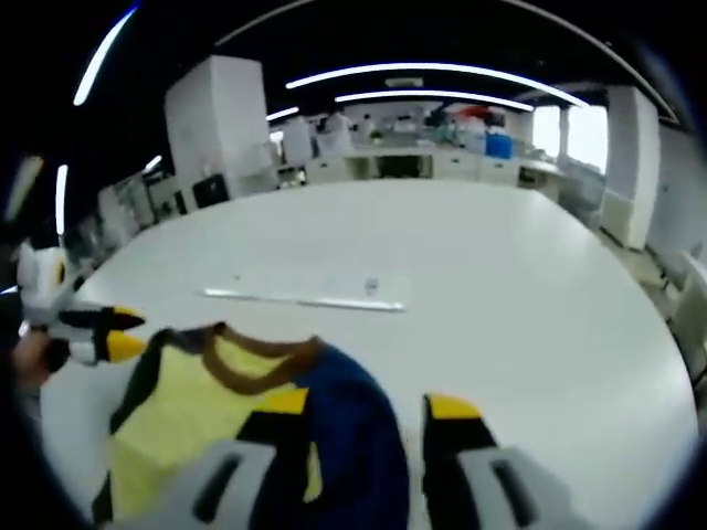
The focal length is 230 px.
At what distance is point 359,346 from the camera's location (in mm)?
198

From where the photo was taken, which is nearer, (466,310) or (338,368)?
(338,368)

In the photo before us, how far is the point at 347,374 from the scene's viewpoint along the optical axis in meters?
0.153

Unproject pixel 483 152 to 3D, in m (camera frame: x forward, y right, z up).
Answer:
(1.866, 1.241, 1.373)

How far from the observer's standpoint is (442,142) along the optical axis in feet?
14.346

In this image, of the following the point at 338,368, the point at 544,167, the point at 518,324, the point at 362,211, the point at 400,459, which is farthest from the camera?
the point at 544,167

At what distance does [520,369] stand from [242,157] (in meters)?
2.971

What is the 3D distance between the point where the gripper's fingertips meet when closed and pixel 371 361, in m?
0.057

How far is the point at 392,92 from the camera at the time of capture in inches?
175.08

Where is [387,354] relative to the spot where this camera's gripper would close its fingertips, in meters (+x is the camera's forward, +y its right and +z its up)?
(0.061, 0.009, -0.002)

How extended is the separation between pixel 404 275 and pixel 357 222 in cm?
20.2

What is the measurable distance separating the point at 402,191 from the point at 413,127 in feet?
18.938

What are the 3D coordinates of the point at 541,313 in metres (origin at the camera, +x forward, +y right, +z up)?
(0.195, 0.193, -0.029)

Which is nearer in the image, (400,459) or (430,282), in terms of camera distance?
(400,459)

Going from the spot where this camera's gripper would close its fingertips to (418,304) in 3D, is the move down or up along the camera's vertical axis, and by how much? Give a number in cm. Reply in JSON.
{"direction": "up", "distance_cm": 3.7}

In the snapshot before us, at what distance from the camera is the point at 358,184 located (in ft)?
2.338

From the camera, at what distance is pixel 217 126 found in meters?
1.673

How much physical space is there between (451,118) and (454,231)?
245.00 inches

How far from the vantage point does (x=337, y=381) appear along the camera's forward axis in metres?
0.150

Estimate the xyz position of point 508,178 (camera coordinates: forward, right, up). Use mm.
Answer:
(1602, 1297, 960)

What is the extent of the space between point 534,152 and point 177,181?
6.111 m

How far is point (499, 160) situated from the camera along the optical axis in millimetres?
1552

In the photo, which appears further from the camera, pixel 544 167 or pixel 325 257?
pixel 544 167

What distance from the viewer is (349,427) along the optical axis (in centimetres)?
12.2

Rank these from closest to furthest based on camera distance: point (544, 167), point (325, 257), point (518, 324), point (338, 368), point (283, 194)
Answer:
point (338, 368), point (518, 324), point (325, 257), point (283, 194), point (544, 167)

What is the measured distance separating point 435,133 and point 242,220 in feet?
18.063

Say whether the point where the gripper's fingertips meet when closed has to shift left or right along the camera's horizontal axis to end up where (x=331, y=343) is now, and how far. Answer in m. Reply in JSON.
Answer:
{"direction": "left", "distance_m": 0.039}
